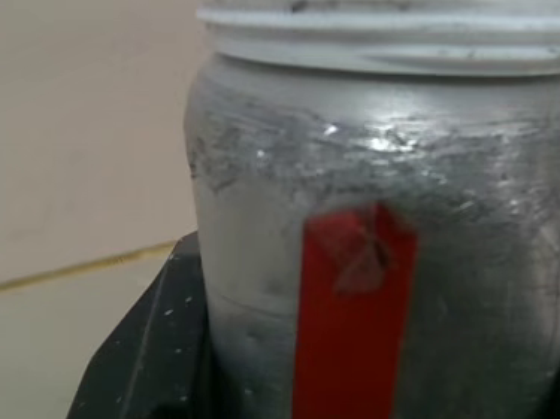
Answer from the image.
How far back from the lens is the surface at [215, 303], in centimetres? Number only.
6
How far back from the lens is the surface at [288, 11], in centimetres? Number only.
6
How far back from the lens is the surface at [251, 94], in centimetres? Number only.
6
